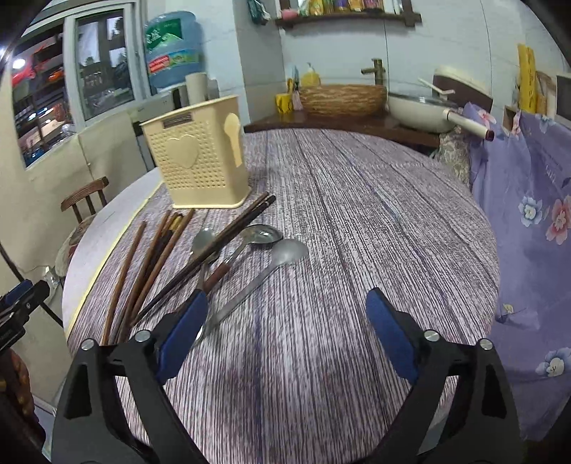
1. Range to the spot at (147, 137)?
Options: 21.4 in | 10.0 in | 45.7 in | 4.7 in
10.0 in
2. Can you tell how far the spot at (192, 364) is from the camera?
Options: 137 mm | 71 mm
137 mm
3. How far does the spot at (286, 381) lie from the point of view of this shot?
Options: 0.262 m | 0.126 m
0.126 m
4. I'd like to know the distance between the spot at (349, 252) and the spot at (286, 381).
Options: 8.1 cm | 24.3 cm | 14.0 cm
14.0 cm
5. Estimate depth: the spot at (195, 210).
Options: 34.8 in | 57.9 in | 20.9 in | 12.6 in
12.6 in
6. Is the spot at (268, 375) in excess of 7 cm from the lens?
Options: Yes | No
Yes
